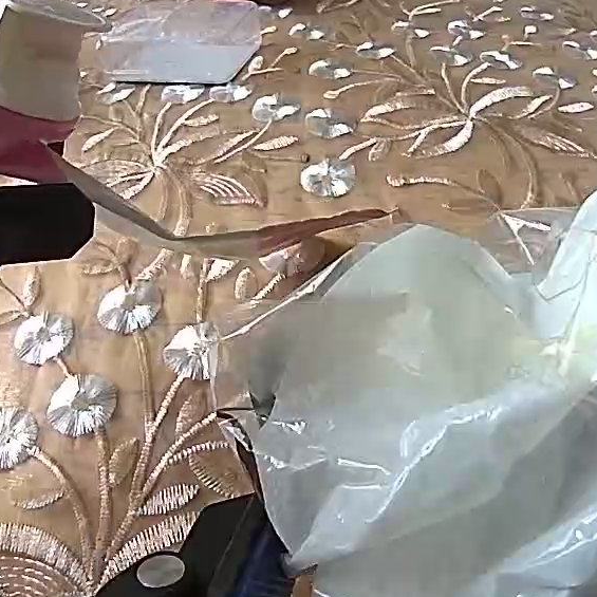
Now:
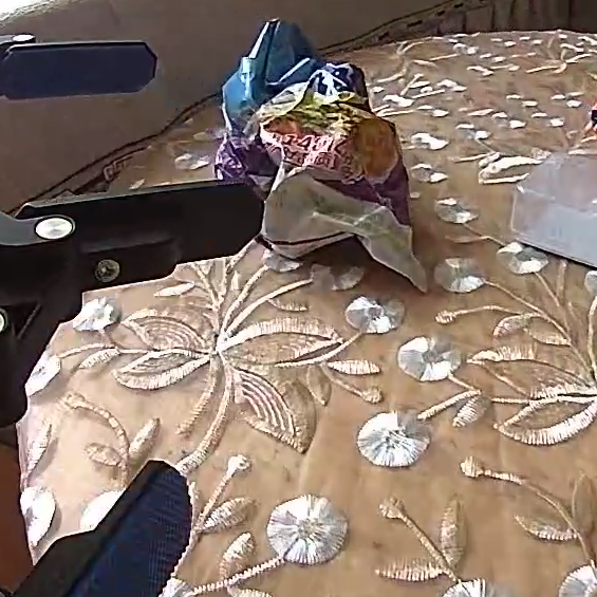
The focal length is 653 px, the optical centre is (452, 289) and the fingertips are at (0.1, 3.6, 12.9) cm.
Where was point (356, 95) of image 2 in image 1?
out of view
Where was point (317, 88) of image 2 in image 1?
out of view
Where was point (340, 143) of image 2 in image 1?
out of view
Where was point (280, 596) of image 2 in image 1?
out of view
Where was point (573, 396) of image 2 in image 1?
[132, 175]
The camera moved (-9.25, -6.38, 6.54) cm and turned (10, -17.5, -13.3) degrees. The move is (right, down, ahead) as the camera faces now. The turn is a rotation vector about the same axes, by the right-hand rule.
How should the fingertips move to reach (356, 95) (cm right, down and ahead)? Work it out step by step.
Same point in image 1: out of view, so can't triangulate
Depth ≈ 30.0 cm
Right of the camera ≈ -4.6 cm
Down from the camera ≈ -9.3 cm
From the fingertips = (right, down, depth) - fingertips = (-4.6, -9.3, 30.0) - (0.1, 3.6, 12.9) = (-4.7, -12.9, 17.1) cm
Between the fingers? no
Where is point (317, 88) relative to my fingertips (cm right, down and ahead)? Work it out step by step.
Same point in image 1: out of view, so can't triangulate
Depth ≈ 31.4 cm
Right of the camera ≈ -6.8 cm
Down from the camera ≈ -10.2 cm
From the fingertips = (right, down, depth) - fingertips = (-6.8, -10.2, 31.4) - (0.1, 3.6, 12.9) = (-6.9, -13.8, 18.5) cm
Between the fingers? no
